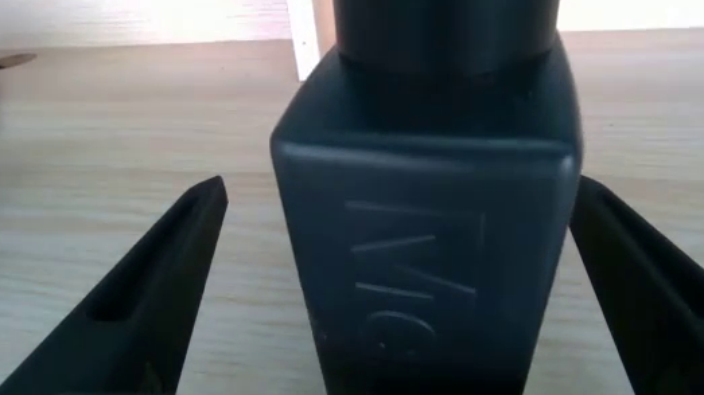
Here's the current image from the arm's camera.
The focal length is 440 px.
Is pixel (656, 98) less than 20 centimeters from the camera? No.
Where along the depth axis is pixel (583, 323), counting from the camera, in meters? Looking through the camera, pixel (583, 323) is about 0.143 meters away.
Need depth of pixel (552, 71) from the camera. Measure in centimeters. From the viewpoint of this photo, pixel (552, 71) is 6.0 centimeters away.
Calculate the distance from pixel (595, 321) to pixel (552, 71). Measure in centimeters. As the crow flies, pixel (595, 321) to pixel (552, 71) is 11.5 centimeters.
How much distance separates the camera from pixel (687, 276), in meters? Pixel (687, 276) has a depth from the camera of 0.082 meters.
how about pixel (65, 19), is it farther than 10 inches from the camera Yes.
